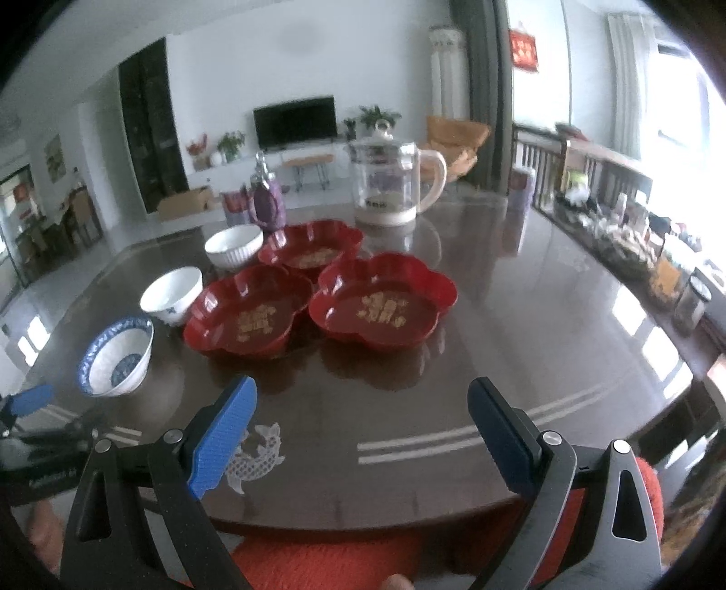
What's the distance to pixel (441, 445) from the camera position? No need to be exact. Answer: 9 inches
So how far away from us is pixel (266, 443) in this picture? No need to be exact. Answer: 9 inches
Give a pixel on a purple bottle, and its distance along the optical axis in inches. Answer: (268, 202), 22 inches
Give a pixel on any red plates, and its distance along the optical axis in inches. Answer: (250, 313), 15 inches
